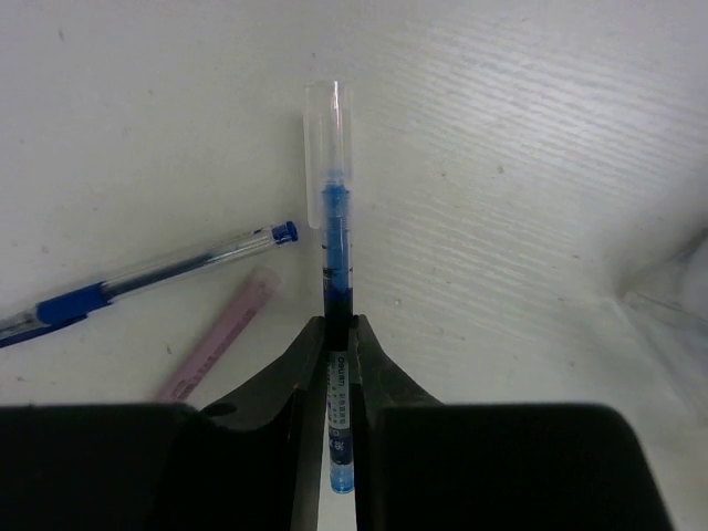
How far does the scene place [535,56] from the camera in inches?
6.12

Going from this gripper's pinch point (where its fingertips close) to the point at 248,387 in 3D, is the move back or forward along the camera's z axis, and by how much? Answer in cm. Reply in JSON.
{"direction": "back", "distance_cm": 6.3}

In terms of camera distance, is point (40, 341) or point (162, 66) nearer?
point (162, 66)

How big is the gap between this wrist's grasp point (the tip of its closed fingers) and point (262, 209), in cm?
5.8

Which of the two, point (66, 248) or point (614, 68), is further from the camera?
point (66, 248)

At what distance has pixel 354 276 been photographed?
0.176 metres

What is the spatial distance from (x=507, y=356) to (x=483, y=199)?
0.065 m

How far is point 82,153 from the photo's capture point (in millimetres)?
172

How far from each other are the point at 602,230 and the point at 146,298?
18.6 centimetres

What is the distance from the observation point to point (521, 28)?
0.154 m

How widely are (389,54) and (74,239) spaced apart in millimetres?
146

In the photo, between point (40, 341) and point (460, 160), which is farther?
point (40, 341)

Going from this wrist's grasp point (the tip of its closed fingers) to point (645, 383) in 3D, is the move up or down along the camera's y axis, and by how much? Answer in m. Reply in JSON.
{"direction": "down", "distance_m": 0.028}

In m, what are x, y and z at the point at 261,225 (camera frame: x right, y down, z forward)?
(-0.038, -0.017, 0.174)

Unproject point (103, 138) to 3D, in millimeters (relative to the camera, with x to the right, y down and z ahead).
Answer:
(-99, -51, 170)

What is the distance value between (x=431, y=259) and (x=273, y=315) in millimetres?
69

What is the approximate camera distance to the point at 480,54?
15.6 centimetres

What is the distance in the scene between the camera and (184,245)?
0.177m

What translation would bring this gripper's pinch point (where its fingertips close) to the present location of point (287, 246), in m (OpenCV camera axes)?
(-0.022, -0.028, 0.026)

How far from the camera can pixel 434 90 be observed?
16.0 centimetres

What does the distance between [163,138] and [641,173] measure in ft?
0.598

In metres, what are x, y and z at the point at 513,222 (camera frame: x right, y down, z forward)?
(0.061, -0.018, 0.168)

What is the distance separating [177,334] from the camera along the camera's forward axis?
0.610 ft

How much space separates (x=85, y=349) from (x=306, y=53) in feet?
0.509

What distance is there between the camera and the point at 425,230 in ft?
0.560
